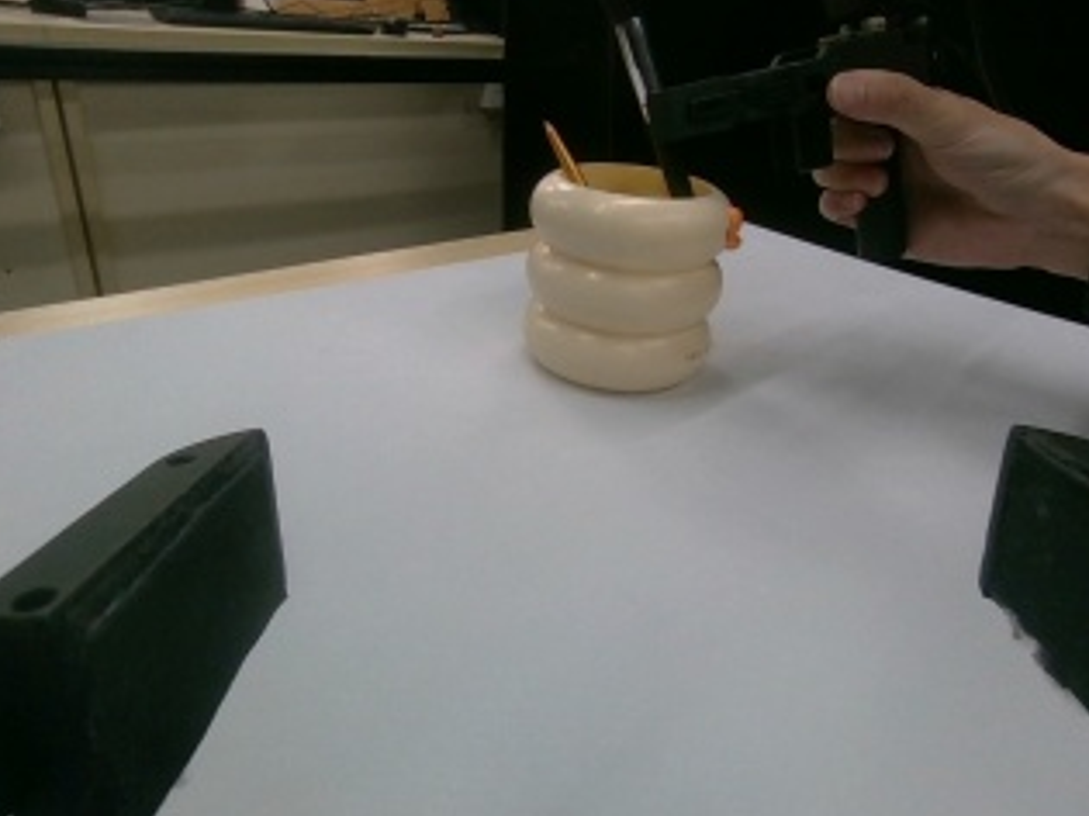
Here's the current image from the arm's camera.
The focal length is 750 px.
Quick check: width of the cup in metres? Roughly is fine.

0.10

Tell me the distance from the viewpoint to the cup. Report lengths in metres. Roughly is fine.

0.34

